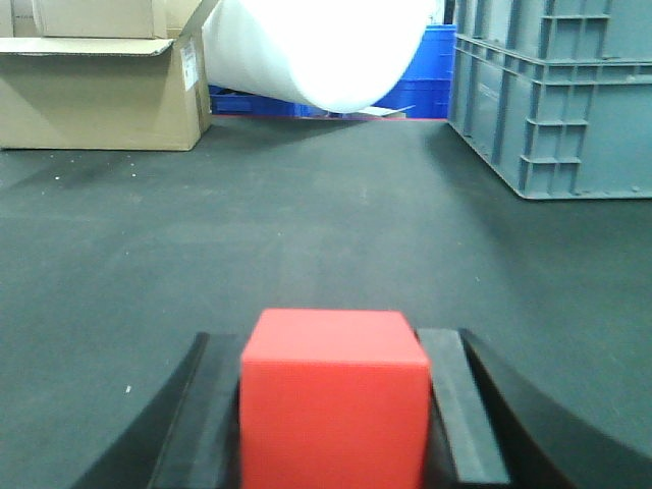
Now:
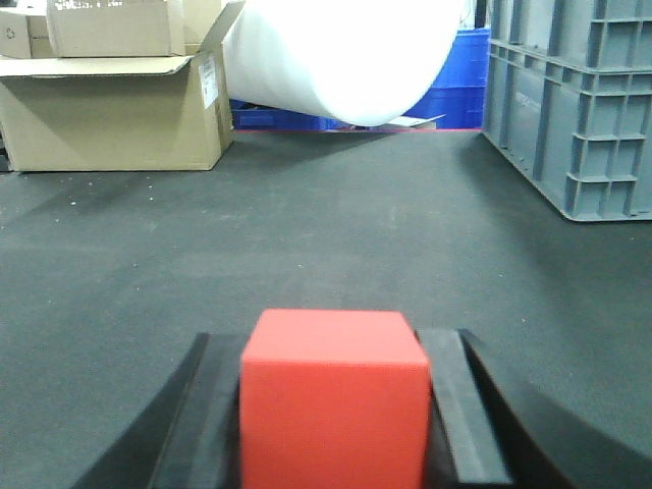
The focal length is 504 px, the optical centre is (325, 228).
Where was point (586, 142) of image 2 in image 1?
[537, 126]
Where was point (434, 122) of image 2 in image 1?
[404, 112]
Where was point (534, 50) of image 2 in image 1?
[494, 44]
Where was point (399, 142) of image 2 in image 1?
[371, 129]
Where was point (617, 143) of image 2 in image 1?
[564, 128]
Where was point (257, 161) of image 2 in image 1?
[235, 143]
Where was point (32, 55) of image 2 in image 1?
[14, 34]
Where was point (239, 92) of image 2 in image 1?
[218, 77]
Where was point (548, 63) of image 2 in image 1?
[506, 56]
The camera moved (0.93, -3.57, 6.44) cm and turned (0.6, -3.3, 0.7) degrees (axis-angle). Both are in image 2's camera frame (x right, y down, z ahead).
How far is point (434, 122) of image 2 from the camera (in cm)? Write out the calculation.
Match in image 1: (404, 112)
Lens distortion: small
Corrected for the turn = (404, 112) rotated by (-0.6, 3.3, -0.7) degrees = (432, 115)
Parallax in y = 115 - 122 = -7 px, too small to triangulate
Estimated depth ≈ 155.2 cm
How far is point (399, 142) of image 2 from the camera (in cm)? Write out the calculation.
Match in image 1: (371, 129)
Lens distortion: small
Corrected for the turn = (371, 129) rotated by (-0.6, 3.3, -0.7) degrees = (399, 133)
Parallax in y = 133 - 142 = -9 px, too small to triangulate
Estimated depth ≈ 123.8 cm
